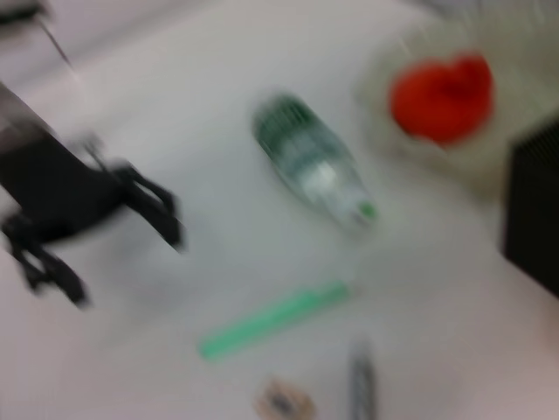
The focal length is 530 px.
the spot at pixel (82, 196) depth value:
35.5 cm
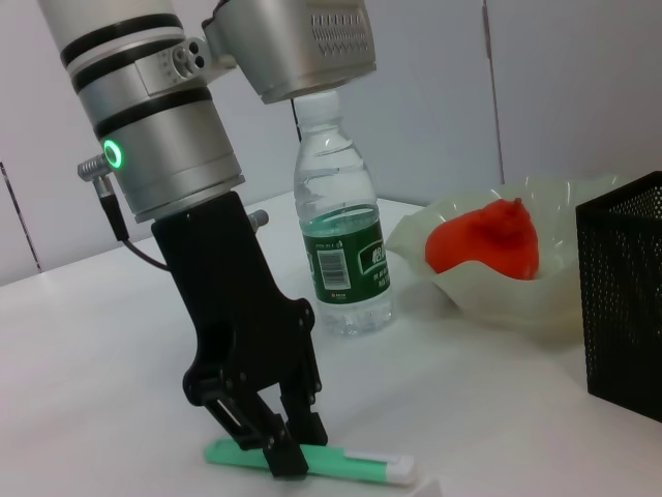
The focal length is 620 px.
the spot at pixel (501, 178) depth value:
64.0 cm
